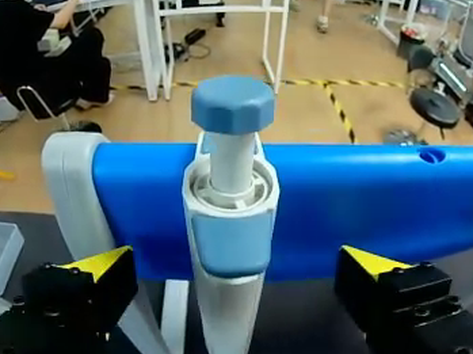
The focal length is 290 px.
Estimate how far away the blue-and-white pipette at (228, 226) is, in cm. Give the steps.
Actual span: about 2.1 cm
Edges: (187, 226), (273, 226)
Apparent span = 273 - 187 = 86 px
Depth = focal length * actual span / apparent span = 290 * 2.1 / 86 = 7.1 cm
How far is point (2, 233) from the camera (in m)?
0.296
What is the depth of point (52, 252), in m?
0.319
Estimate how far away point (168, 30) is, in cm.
192.9
